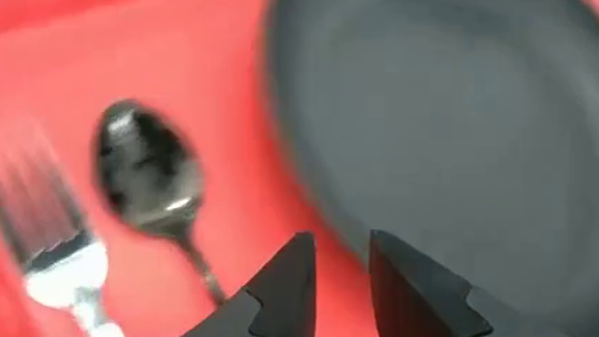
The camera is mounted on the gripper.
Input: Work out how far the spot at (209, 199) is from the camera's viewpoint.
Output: 185 mm
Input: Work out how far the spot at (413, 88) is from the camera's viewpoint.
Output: 240 mm
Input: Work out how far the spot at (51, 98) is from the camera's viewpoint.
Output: 177 mm
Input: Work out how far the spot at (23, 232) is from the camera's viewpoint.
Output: 156 mm
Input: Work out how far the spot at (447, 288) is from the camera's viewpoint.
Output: 74 mm
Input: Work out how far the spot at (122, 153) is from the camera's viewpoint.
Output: 178 mm
